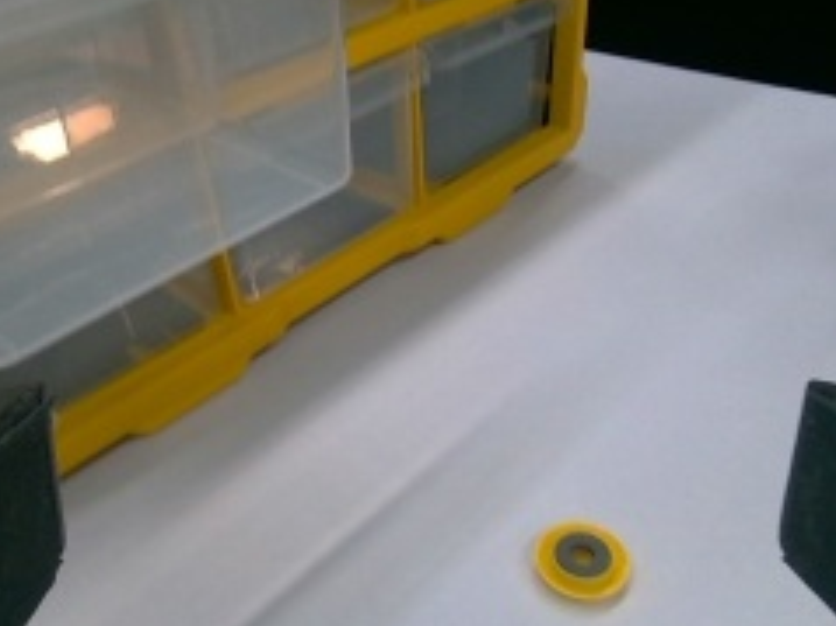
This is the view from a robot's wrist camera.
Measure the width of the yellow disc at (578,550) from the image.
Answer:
0.028m.
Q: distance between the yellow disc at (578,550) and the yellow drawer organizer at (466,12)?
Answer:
0.248m.
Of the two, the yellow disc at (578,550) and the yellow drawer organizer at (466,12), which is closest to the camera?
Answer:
The yellow disc.
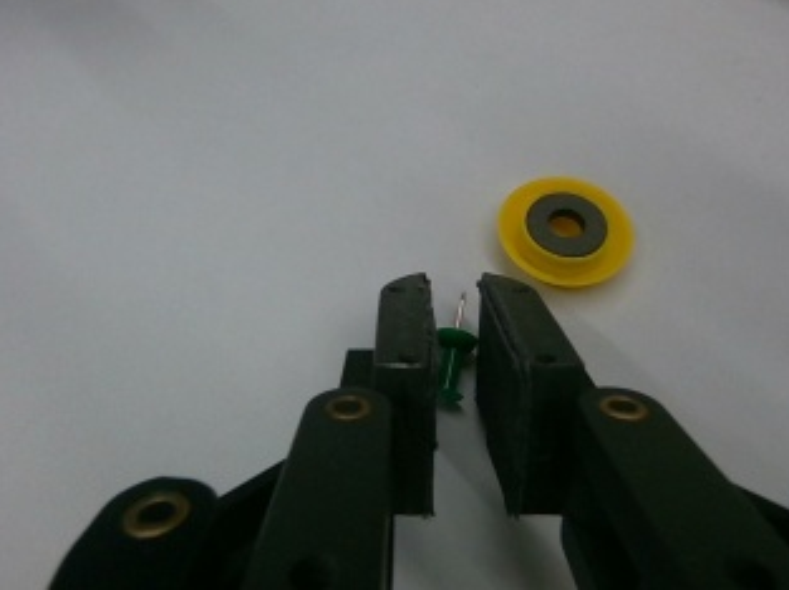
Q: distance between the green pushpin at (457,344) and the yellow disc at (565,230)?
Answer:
0.044m.
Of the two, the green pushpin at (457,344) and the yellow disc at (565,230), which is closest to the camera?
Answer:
The green pushpin.
